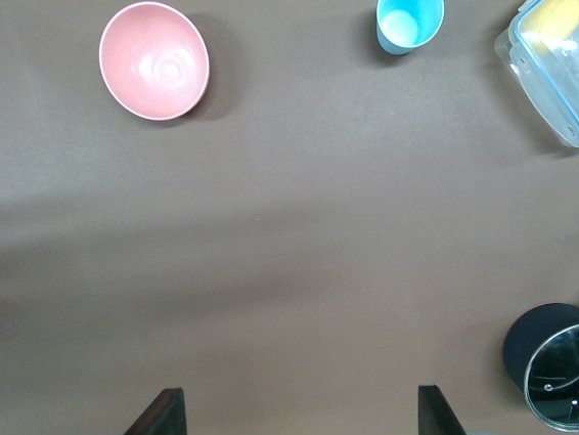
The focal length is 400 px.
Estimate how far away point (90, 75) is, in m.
0.530
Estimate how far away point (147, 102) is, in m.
0.516
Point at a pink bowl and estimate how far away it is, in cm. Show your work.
Location: (153, 51)
Opposite edges: (99, 60), (208, 60)
Size in the image = 208 − 99 = 109 px
Real size ≈ 12.9 cm
Distance = focal length × real size / size in the image = 400 × 12.9 / 109 = 47.3 cm
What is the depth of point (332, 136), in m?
0.549
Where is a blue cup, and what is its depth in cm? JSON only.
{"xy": [407, 23], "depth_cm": 51.3}
